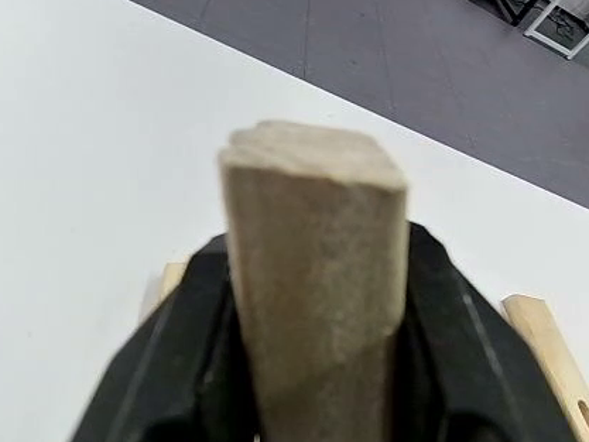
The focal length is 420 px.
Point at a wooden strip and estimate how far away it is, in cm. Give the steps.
Pixel: (312, 194)
Opposite edges: (242, 330), (400, 321)
Apparent size = √((400 − 242)² + (330 − 321)²) = 158 px
Physical size ≈ 2.2 cm
Depth = focal length × physical size / apparent size = 420 × 2.2 / 158 = 5.8 cm
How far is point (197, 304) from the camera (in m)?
0.062
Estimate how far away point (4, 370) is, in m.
0.216
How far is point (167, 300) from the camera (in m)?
0.064
